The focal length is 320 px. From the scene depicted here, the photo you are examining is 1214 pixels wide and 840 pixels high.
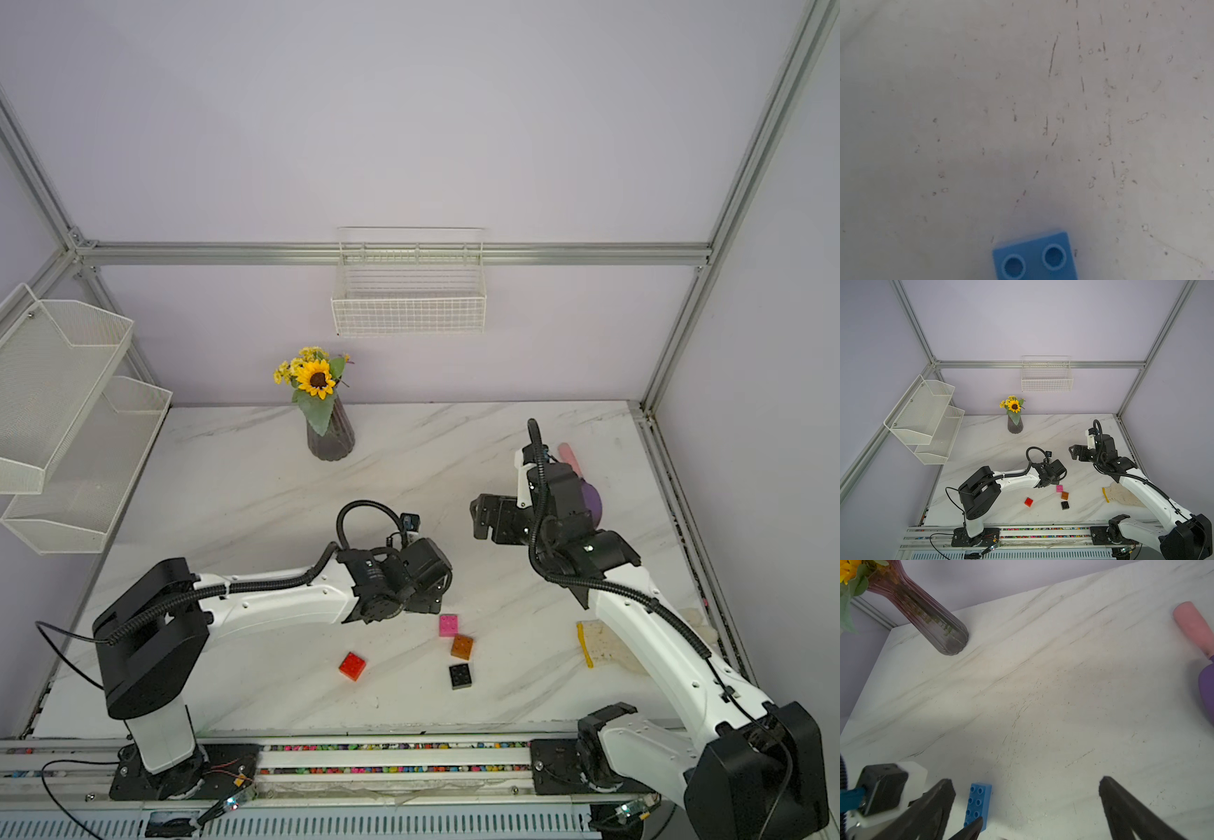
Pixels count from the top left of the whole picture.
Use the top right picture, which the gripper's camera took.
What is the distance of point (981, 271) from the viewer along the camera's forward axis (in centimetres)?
14.0

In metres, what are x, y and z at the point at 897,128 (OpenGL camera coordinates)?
(-0.060, 0.005, -0.151)

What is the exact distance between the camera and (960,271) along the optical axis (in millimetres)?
139

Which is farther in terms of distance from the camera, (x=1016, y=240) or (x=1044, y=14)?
(x=1044, y=14)

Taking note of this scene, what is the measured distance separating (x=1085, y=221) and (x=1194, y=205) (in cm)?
5.2

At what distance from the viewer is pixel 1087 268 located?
14.0 centimetres

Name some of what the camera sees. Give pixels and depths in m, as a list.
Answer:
- table (1028,62): 0.158 m

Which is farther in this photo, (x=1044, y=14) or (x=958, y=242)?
(x=1044, y=14)

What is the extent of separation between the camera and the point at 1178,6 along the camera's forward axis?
0.164 meters

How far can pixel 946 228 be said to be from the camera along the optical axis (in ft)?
0.469

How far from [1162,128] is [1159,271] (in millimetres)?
63

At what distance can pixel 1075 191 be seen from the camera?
14.6 centimetres

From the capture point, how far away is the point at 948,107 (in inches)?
6.03

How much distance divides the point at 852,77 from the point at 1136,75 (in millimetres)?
136

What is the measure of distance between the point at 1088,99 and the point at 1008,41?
0.047m

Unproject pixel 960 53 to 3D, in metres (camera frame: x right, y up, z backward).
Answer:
(-0.032, 0.038, -0.158)

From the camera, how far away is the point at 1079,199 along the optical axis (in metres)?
0.146

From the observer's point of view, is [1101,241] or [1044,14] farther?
[1044,14]
